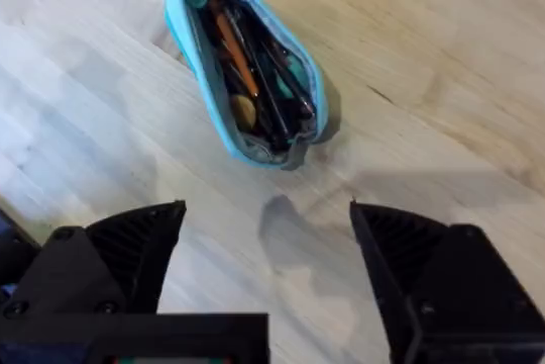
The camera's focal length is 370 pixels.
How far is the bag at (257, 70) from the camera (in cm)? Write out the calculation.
Physical size ≈ 9.2 cm
Edge pixels: (203, 97), (306, 48)
Size in the image = √((306 − 203)² + (97 − 48)²) = 114 px
Depth = focal length × physical size ÷ size in the image = 370 × 9.2 ÷ 114 = 29.9 cm
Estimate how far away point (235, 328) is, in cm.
9.6
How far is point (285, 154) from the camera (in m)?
0.35
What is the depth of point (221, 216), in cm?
40.9
